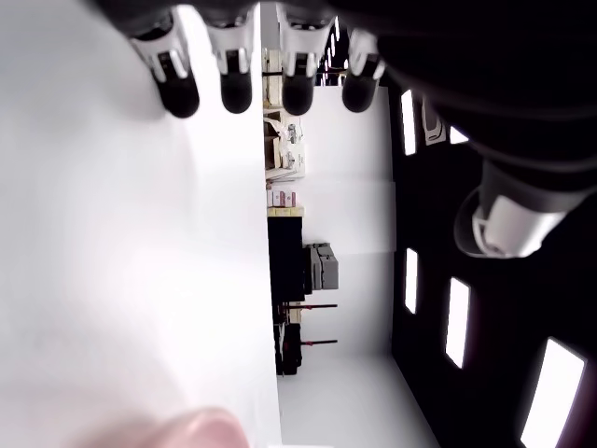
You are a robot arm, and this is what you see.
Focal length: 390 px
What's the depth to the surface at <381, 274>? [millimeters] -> about 4176 millimeters
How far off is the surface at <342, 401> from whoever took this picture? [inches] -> about 140.8 inches
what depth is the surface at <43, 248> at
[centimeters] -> about 6.0 centimeters
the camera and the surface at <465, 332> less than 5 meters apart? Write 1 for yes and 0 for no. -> 1
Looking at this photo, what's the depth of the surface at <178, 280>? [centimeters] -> about 14.7 centimeters
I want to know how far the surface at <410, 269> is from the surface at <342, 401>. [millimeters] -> about 1504 millimeters
